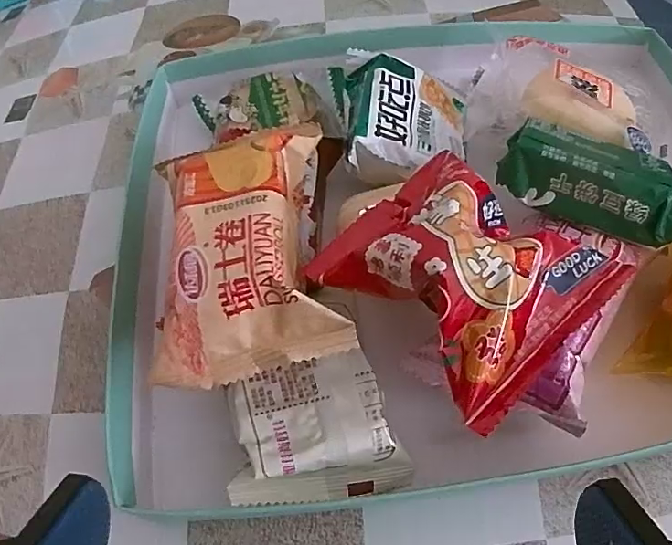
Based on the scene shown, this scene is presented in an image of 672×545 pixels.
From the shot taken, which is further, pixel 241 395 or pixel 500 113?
pixel 500 113

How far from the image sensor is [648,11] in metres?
0.341

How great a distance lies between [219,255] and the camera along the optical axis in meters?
0.170

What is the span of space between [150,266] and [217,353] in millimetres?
90

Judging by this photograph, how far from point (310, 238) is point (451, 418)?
0.292ft

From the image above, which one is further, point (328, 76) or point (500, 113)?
point (328, 76)

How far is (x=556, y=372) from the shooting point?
6.78 inches

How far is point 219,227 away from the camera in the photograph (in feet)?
0.581

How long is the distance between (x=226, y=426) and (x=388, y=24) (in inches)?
10.34

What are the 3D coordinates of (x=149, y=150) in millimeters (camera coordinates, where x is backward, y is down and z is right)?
(-264, -62, -92)

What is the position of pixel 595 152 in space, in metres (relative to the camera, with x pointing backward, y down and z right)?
(-0.201, -0.048, 0.101)

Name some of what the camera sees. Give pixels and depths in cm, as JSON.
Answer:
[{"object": "dark green pack", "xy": [598, 193], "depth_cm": 19.2}, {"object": "white pack", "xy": [310, 421], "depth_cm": 18.6}, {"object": "orange swiss-roll pack", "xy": [237, 266], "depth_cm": 16.6}, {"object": "red pack", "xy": [474, 275], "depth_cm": 15.3}, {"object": "shallow mint-green tray", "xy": [133, 256], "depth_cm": 23.3}]

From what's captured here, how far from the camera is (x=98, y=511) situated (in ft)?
0.312

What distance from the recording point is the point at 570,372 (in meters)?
0.170

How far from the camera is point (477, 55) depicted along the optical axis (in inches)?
11.74

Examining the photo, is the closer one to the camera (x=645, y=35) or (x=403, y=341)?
(x=403, y=341)

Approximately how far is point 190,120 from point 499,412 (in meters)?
0.226

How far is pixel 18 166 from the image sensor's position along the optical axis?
30.5 centimetres
